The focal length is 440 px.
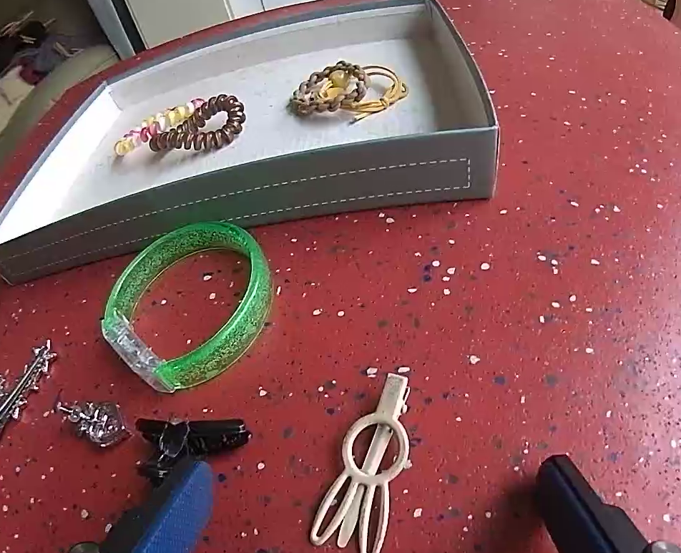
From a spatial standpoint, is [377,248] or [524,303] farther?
[377,248]

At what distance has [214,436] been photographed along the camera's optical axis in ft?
0.412

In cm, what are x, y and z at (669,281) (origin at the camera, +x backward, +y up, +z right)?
(-13.6, 0.3, 12.6)

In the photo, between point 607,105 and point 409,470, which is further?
point 607,105

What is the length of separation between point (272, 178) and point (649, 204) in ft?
0.543

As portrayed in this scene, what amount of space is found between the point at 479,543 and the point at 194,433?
0.298 feet

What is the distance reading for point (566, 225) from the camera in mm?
162

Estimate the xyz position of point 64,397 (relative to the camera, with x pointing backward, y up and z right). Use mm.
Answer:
(-164, -49, -125)

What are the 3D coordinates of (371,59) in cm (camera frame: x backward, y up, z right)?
(-29.0, 15.8, 1.9)

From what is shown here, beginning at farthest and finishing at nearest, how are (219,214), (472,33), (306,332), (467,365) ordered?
(472,33)
(219,214)
(306,332)
(467,365)

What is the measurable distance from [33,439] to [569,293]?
0.759 feet

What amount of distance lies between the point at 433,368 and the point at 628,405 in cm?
6.6

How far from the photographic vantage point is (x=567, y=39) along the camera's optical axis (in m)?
0.284

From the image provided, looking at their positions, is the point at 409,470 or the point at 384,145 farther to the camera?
the point at 384,145

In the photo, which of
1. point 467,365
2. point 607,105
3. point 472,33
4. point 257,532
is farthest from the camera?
point 472,33

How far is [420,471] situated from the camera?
117 mm

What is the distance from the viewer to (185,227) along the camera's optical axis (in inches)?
7.40

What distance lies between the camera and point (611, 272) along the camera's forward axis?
144 mm

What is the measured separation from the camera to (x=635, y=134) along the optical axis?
19.4cm

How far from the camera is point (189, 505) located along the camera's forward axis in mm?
93

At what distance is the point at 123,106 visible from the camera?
1.158 feet

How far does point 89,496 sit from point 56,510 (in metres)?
0.020

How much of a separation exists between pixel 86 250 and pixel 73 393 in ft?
0.257
